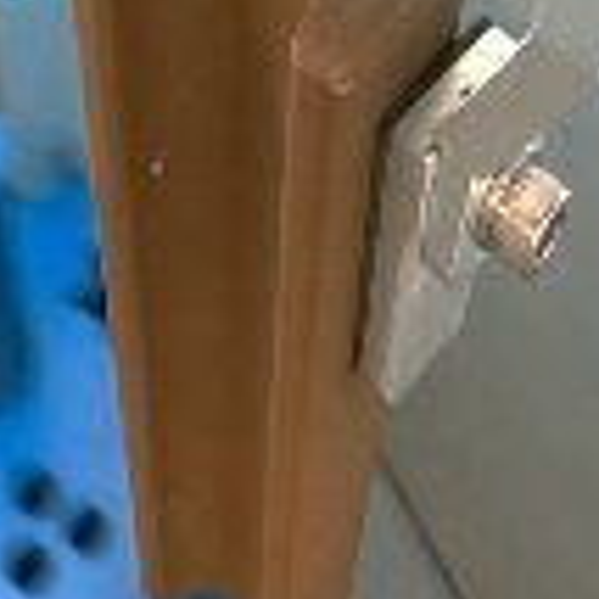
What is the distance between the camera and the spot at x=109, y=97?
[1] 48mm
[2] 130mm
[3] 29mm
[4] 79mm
2

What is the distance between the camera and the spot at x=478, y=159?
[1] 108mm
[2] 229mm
1

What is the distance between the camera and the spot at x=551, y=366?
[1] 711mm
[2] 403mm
2

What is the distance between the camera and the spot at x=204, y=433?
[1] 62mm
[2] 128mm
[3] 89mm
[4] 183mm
4

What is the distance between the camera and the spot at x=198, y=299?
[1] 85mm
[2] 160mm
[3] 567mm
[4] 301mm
2

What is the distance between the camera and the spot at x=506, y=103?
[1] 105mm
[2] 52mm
1

